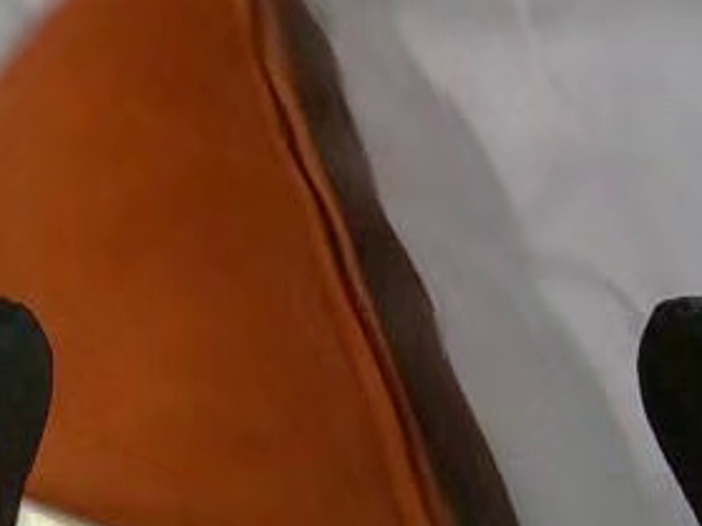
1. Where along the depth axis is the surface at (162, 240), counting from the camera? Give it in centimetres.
The surface at (162, 240) sits about 27.6 centimetres away.
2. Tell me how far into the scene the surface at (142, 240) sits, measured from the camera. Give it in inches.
I'd say 10.9 inches.
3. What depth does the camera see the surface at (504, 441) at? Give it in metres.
0.262 metres or so.
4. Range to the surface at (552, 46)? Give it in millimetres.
It's about 284 millimetres away.
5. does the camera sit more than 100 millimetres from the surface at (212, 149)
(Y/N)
Y.
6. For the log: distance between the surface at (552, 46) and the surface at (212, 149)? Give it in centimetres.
10.2 centimetres
